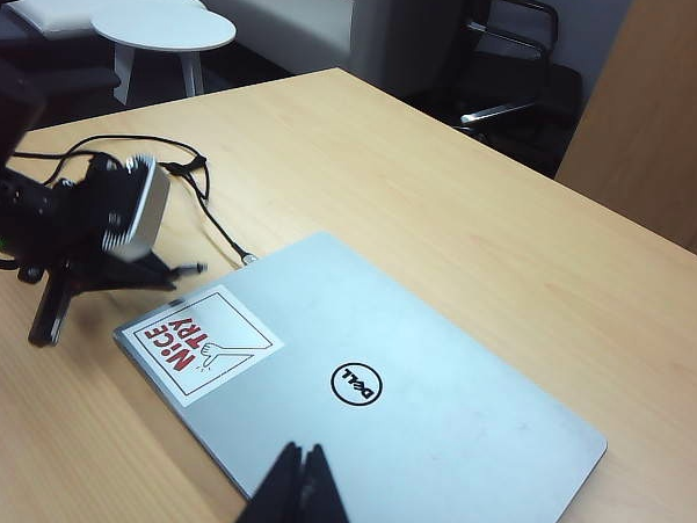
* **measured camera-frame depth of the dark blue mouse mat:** no dark blue mouse mat in this image
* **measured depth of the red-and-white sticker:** 17 inches
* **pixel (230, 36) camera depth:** 82 inches
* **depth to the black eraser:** not in this picture
